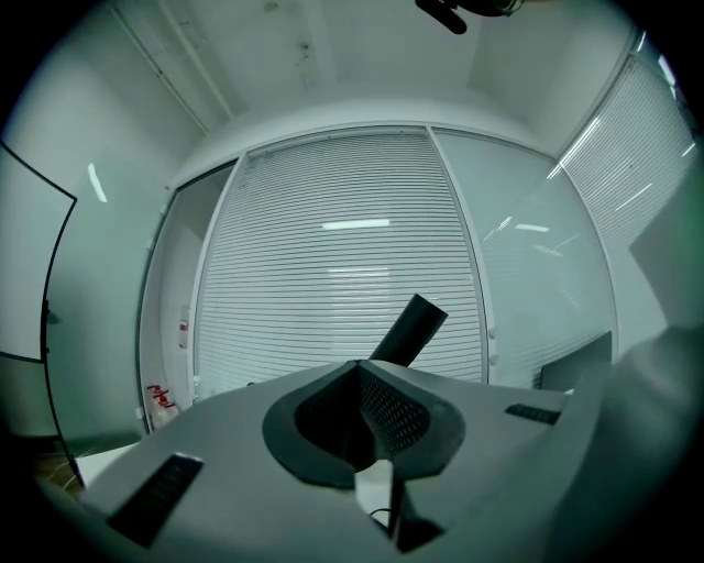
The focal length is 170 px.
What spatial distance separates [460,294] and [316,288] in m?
0.519

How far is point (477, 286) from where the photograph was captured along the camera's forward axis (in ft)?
1.721

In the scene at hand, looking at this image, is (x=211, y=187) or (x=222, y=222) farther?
(x=211, y=187)

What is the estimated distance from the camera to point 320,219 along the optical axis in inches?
26.06

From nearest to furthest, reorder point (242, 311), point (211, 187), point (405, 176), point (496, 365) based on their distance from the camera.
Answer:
point (496, 365) < point (242, 311) < point (405, 176) < point (211, 187)

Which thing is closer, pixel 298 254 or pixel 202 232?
pixel 298 254

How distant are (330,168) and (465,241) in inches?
28.11

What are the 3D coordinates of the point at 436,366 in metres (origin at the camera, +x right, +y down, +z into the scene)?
(0.274, 0.286, 0.483)

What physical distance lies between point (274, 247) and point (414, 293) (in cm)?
57.7

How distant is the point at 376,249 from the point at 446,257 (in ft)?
0.866

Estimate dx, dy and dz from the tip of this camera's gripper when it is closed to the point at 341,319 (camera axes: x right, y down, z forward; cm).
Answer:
(-4.9, 7.8, 44.4)

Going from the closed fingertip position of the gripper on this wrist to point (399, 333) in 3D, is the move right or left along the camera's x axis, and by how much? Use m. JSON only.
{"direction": "right", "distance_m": 0.041}

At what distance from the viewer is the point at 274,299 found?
592mm

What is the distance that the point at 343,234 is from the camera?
0.633 m

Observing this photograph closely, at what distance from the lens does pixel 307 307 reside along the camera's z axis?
574 millimetres

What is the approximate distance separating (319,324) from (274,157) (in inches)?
40.11

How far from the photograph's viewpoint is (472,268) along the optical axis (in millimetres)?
549

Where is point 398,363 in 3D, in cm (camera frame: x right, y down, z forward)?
(4.9, 8.9, 16.5)

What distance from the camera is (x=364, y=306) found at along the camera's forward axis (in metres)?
0.558

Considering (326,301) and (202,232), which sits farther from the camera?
(202,232)

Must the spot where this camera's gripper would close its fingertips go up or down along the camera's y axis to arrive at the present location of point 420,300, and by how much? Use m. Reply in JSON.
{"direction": "up", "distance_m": 0.033}

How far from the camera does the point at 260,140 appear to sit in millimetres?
870

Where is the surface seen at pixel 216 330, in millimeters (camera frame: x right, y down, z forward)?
(-592, 214, 581)

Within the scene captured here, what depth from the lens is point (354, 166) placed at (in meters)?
0.729

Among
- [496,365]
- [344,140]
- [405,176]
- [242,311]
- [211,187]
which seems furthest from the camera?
[211,187]

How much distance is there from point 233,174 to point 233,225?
43.4 centimetres

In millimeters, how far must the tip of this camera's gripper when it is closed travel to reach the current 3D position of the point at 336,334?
456
